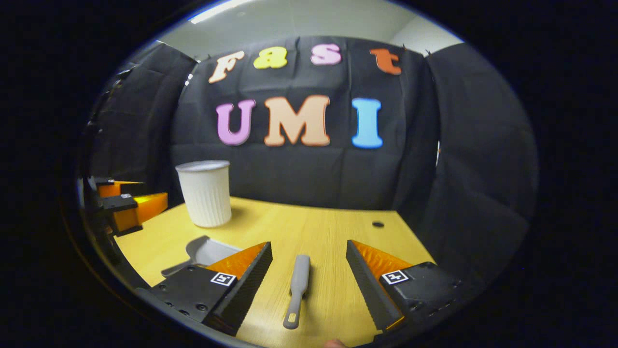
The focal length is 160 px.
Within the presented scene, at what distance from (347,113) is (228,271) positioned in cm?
61.2

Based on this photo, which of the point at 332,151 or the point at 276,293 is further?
the point at 332,151

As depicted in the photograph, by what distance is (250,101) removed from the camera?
1.889 ft

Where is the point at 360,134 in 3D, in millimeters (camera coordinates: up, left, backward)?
(188, -194, -551)

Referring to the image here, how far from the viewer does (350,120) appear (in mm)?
541

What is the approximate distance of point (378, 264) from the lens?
0.090 meters

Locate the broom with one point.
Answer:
(297, 285)

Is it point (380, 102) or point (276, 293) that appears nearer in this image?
point (276, 293)

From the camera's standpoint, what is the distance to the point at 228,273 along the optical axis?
7.4 centimetres

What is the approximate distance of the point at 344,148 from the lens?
0.575 meters

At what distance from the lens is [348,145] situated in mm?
570

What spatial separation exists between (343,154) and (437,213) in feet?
1.759

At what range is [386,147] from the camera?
1.792 feet

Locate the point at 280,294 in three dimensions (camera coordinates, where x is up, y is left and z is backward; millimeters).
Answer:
(-268, 59, -225)

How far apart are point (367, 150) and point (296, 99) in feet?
1.198

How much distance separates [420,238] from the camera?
1.863ft

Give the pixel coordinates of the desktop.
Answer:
(328, 232)

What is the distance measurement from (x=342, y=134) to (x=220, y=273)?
58.4 centimetres
